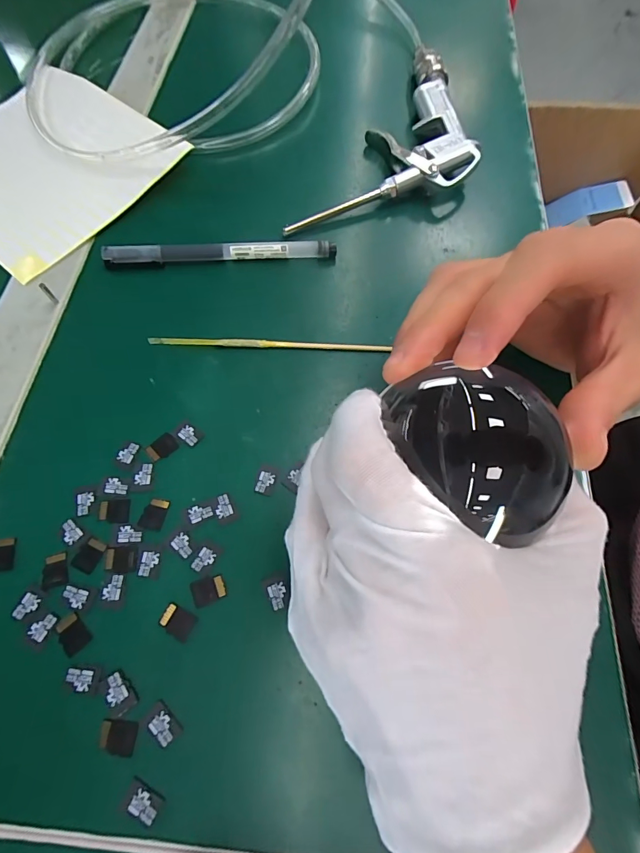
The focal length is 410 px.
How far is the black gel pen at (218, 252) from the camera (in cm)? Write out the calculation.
Edges: (101, 258), (337, 250)
Physical size across the line of sight ≈ 15.0 cm
Size in the image = √((337 - 101)² + (258 - 250)²) = 236 px
Depth = focal length × physical size / size in the image = 410 × 15.0 / 236 = 26.1 cm
